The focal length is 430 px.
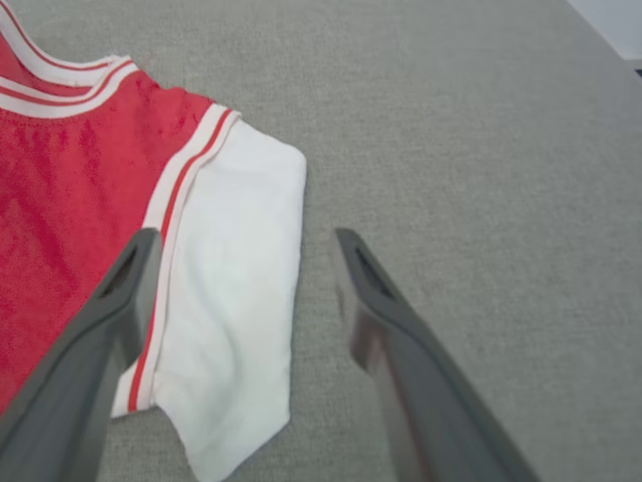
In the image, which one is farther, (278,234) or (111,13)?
(111,13)

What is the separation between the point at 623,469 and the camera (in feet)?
0.582

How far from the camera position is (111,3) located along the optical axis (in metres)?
0.293

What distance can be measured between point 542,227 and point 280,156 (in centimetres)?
13.3

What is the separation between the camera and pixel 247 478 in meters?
0.162

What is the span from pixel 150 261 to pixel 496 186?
197mm

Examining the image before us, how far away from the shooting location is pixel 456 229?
0.727 ft

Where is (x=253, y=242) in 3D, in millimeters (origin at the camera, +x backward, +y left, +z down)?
(-195, 31, 1)

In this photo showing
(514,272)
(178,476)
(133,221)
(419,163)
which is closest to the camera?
(178,476)

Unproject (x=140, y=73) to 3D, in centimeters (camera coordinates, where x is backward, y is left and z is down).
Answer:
(-23.7, 10.8, -10.2)

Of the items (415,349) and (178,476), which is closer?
(415,349)

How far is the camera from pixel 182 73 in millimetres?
252

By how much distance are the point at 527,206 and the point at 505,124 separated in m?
0.059

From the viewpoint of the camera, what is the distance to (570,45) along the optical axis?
32.6cm

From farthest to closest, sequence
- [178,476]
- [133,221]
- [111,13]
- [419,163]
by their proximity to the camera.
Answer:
[111,13]
[419,163]
[133,221]
[178,476]

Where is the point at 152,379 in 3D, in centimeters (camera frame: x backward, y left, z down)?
(-16.3, 6.7, 5.5)

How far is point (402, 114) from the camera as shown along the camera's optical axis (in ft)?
0.850

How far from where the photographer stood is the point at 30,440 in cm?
5.6

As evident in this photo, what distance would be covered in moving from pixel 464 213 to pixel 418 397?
0.554 ft

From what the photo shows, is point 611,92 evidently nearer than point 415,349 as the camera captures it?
No

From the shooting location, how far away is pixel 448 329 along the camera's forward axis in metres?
0.196

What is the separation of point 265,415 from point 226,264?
0.211ft

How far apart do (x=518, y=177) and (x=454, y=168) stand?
33 mm
